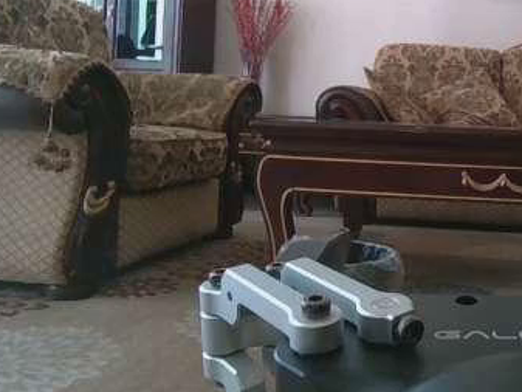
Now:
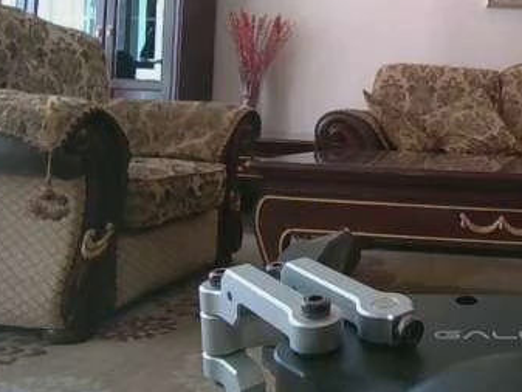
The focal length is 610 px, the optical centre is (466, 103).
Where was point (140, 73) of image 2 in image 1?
[141, 54]
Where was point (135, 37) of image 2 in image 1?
[136, 25]
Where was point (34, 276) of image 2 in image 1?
[36, 231]
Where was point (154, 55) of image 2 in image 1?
[154, 41]
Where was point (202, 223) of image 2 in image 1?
[203, 191]
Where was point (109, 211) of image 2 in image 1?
[111, 169]
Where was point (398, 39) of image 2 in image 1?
[399, 20]
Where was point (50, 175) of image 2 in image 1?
[52, 127]
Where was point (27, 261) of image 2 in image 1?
[29, 216]
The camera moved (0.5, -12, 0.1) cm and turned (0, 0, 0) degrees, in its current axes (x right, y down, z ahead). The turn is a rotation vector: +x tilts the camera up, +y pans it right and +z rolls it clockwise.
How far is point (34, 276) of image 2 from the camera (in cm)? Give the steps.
In image 1: (36, 231)
Lens distortion: small
Corrected for the turn = (36, 231) rotated by (0, 0, 0) degrees = (36, 231)
Shift in y = 231 - 276 = -45 px
Pixels from centre = 231 - 103 = 128 px
Depth = (focal length * move down - pixels from centre * move ahead) / shift = (610 * (-12) - 128 * 0.1) / (-45) = (-7320 - 12.8) / (-45) = -7332.8 / (-45) = 163.0 cm
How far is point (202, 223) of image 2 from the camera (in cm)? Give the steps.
In image 1: (203, 191)
Lens distortion: small
Corrected for the turn = (203, 191) rotated by (0, 0, 0) degrees = (203, 191)
Shift in y = 191 - 223 = -32 px
Pixels from centre = 191 - 103 = 88 px
Depth = (focal length * move down - pixels from centre * move ahead) / shift = (610 * (-12) - 88 * 0.1) / (-32) = (-7320 - 8.8) / (-32) = -7328.8 / (-32) = 229.0 cm
